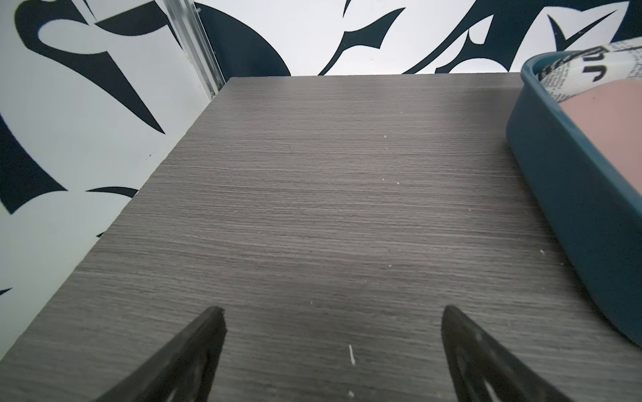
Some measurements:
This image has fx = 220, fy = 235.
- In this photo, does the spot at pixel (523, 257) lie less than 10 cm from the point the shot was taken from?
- No
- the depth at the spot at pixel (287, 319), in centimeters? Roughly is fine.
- Around 15 cm.
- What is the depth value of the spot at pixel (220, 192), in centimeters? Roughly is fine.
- 24 cm, roughly.
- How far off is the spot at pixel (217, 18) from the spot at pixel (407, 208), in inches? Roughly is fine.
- It's about 17 in.
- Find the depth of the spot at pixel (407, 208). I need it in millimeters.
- 206 mm or so.
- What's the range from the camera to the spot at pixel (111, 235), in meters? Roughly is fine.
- I'd say 0.21 m.
